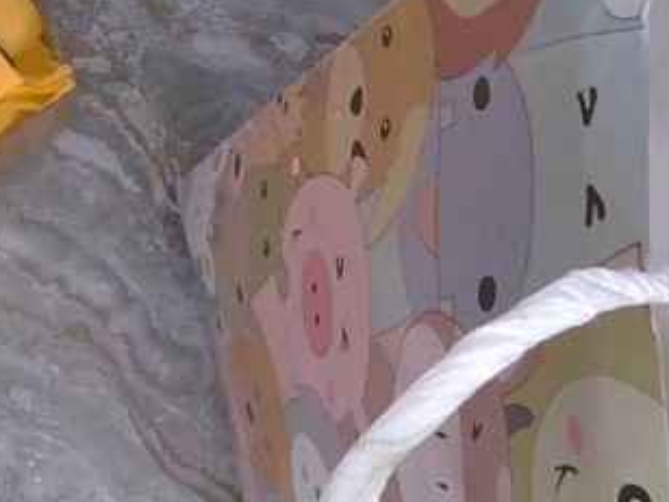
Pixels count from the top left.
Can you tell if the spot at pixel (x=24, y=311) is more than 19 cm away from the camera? Yes
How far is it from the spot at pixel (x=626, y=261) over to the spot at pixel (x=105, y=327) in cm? 26.7 cm
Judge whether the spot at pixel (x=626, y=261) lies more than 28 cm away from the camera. No
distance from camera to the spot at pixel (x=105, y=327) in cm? 34.8 cm
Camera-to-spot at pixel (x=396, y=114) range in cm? 18.1 cm
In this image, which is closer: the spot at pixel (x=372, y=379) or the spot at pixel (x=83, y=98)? The spot at pixel (x=372, y=379)
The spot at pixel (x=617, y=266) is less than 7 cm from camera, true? No
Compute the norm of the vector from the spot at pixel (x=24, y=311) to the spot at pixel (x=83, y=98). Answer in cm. 9.4 cm
